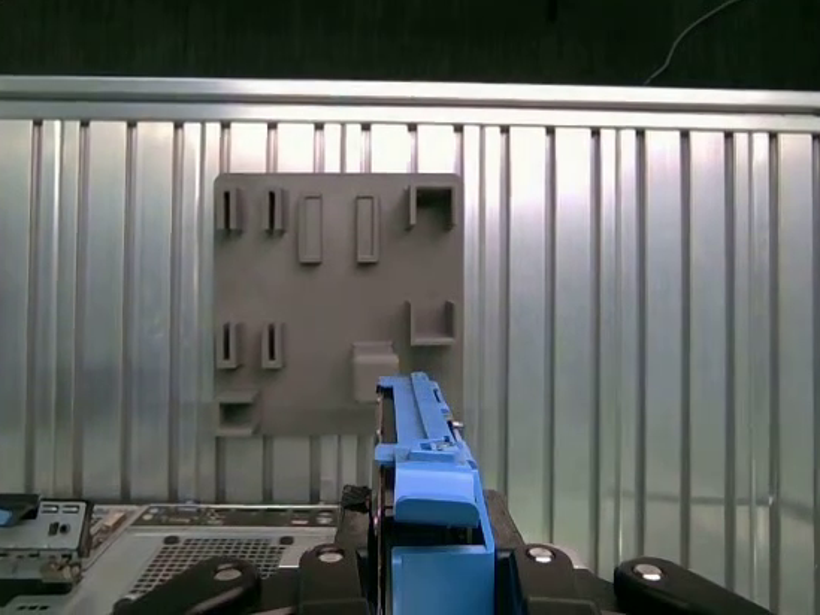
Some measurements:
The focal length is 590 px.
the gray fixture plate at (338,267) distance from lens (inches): 19.2
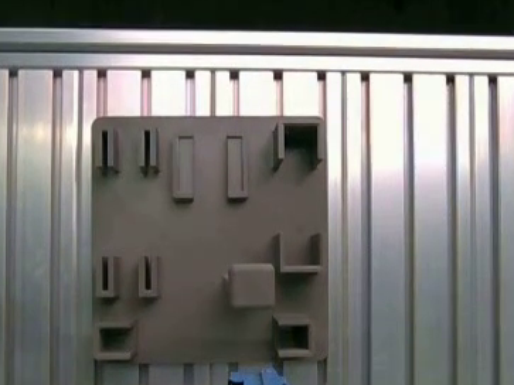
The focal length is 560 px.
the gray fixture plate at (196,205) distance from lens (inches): 19.3
